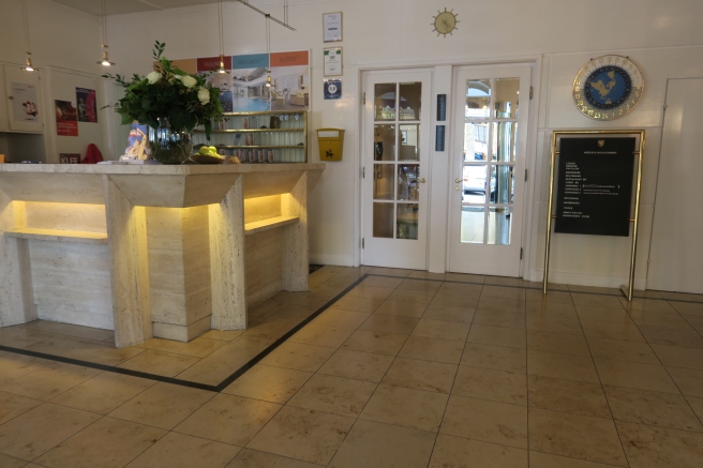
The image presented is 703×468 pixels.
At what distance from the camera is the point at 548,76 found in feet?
16.0

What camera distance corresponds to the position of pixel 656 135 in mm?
4660

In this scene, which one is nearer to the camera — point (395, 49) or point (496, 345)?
point (496, 345)

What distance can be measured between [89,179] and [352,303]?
234cm

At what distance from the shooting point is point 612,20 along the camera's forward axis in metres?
4.64

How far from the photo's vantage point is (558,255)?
508 centimetres

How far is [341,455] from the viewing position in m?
2.16

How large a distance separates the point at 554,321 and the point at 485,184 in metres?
1.84

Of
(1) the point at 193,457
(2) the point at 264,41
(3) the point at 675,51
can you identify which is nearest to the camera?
(1) the point at 193,457

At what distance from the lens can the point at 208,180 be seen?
314 cm

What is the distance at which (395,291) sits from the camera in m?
4.79

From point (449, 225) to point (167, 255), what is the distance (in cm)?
318

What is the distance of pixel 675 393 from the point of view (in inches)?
108

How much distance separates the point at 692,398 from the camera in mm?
2682

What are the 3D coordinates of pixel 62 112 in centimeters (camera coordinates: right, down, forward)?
(-350, -147, 588)

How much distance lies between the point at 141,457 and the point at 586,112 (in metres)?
4.73

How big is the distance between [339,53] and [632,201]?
11.4 feet

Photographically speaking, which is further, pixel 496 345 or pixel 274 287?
pixel 274 287

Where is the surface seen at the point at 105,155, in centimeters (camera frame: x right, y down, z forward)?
(-329, -104, 648)

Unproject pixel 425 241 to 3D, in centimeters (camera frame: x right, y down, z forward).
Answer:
(86, 9, 558)

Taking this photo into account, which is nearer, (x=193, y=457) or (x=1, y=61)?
(x=193, y=457)

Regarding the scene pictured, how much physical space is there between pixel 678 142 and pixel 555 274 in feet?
5.55

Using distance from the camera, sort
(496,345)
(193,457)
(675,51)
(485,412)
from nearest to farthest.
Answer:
(193,457) → (485,412) → (496,345) → (675,51)
